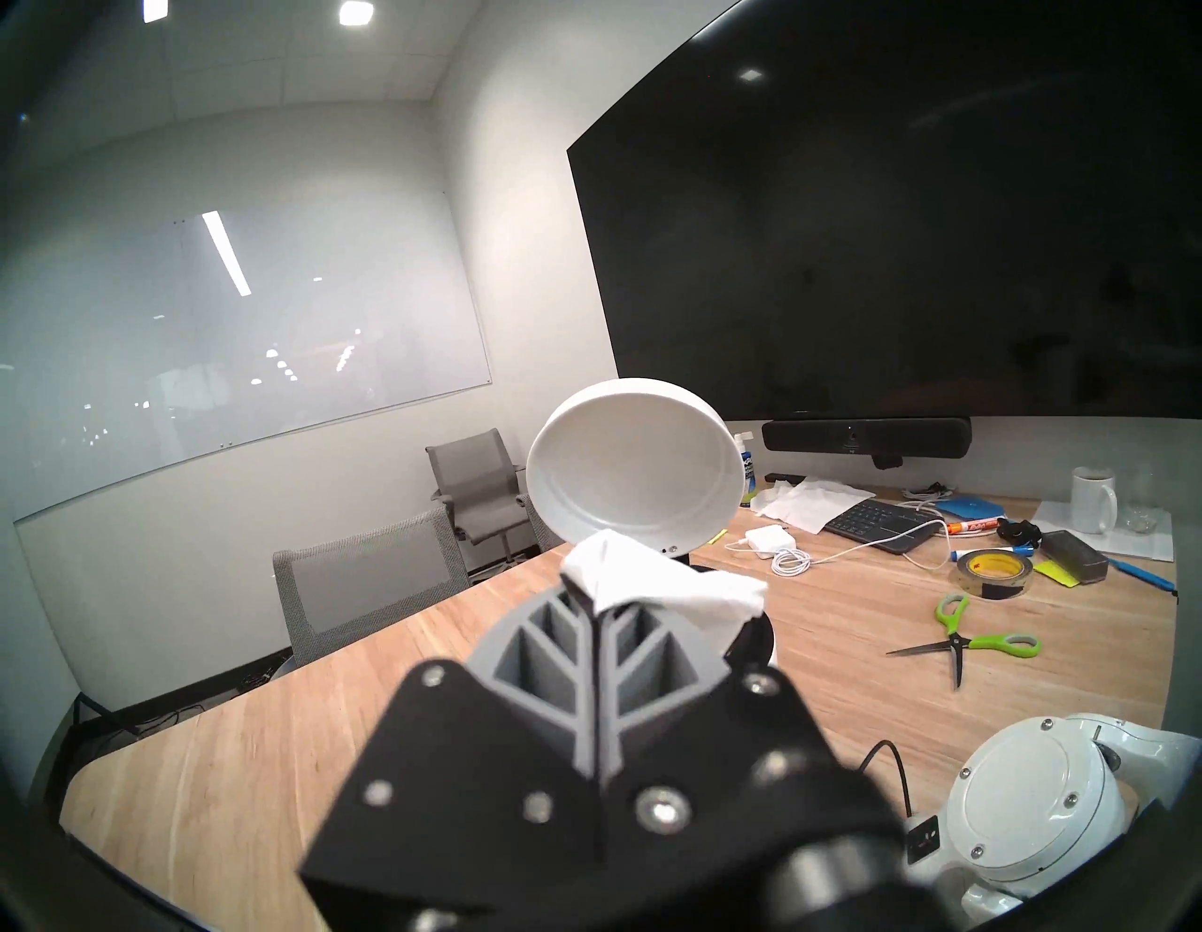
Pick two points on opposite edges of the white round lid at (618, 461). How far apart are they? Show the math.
True size: about 16.8 cm
Edge pixels: (529, 451), (742, 477)
Size in pixels = sqrt((742 - 529)^2 + (477 - 451)^2) = 215 px
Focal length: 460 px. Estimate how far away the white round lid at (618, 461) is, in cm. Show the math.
Depth = focal length * true size / size in pixels = 460 * 16.8 / 215 = 35.9 cm
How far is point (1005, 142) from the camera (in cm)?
53.3
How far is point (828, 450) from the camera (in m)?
1.003
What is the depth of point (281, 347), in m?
2.211
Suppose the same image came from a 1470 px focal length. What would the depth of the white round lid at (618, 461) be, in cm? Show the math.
Depth = focal length * true size / size in pixels = 1470 * 16.8 / 215 = 114.9 cm
